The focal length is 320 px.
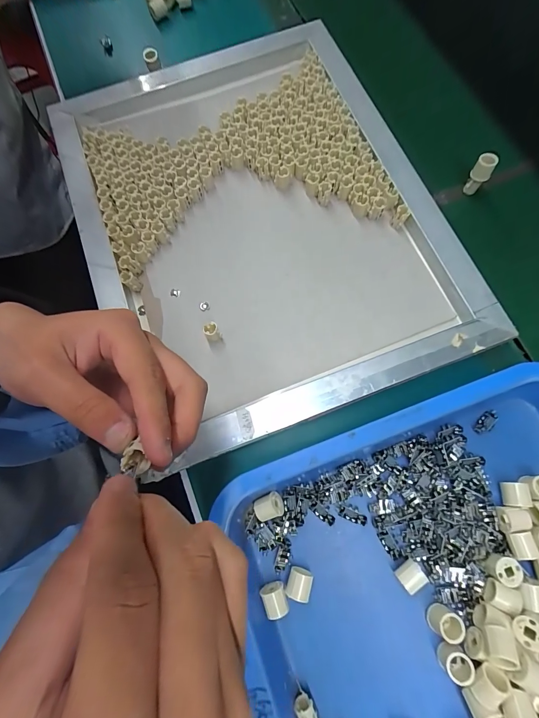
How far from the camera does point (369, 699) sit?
9.72 inches

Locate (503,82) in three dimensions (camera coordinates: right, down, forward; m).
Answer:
(0.439, -0.518, 0.607)

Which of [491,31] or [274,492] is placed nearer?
[274,492]

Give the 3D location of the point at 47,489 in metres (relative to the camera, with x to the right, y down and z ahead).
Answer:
(-0.218, 0.128, 0.318)

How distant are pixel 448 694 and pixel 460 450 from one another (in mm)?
181

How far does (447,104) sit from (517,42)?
4.59 inches

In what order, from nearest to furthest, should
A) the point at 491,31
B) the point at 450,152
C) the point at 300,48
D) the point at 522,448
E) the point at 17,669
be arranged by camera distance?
the point at 17,669 < the point at 522,448 < the point at 300,48 < the point at 491,31 < the point at 450,152

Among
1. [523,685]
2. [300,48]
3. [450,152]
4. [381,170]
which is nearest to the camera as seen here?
[523,685]

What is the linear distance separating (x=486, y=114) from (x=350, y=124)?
0.499 m

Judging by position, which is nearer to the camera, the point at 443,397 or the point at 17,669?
the point at 17,669

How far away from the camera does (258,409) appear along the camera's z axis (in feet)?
0.972

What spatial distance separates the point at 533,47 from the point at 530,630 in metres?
0.871

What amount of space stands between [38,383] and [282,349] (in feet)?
0.722

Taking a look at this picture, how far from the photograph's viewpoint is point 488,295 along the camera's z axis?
31.8cm

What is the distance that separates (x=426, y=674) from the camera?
0.816ft

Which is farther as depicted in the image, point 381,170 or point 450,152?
point 450,152

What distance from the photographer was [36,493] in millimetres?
305

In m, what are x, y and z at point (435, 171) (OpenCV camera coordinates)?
(0.426, -0.484, 0.834)

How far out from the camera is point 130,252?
344mm

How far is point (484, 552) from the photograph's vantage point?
0.261 meters

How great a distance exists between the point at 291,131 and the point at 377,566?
452 millimetres

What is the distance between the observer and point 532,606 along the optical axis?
0.243m

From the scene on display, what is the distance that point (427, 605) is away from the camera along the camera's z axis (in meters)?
0.258
